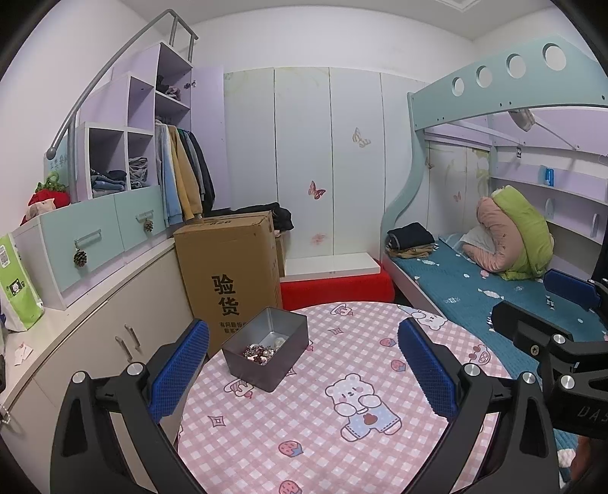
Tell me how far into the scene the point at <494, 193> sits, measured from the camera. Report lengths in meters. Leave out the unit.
1.21
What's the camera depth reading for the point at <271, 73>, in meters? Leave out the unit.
1.30
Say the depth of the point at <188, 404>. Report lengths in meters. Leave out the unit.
0.29
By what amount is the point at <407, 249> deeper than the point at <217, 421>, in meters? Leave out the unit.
1.24
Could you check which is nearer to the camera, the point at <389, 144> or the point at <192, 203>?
point at <192, 203>
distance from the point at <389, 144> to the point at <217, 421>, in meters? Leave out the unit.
1.80
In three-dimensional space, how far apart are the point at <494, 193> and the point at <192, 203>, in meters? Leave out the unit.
1.94
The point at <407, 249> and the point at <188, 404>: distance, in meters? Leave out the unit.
1.53
